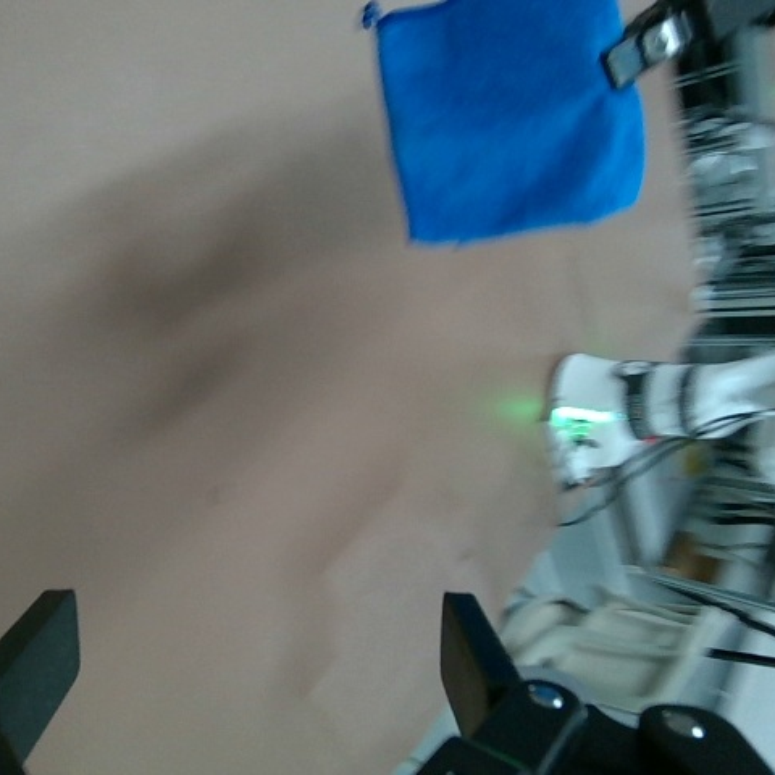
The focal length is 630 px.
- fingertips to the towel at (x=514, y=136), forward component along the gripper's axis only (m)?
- Approx. 0.226 metres.
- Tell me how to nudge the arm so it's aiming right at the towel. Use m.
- 0.139 metres to the right and 0.197 metres up.
